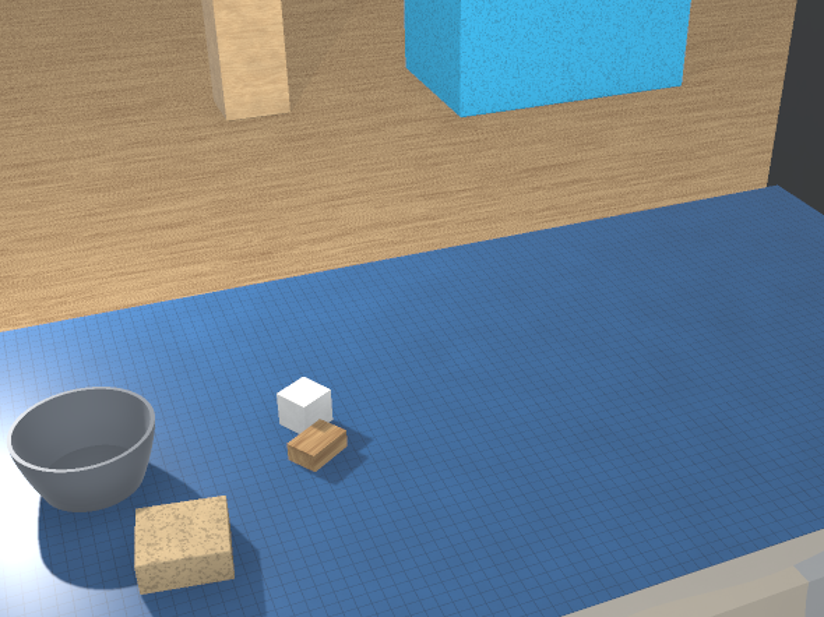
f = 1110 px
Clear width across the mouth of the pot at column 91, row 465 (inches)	5
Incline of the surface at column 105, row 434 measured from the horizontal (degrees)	70
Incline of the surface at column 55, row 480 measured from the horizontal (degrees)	78
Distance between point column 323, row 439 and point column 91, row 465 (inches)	9
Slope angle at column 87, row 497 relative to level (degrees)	71
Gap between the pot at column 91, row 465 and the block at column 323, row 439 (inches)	5
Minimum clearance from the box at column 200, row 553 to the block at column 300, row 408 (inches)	5
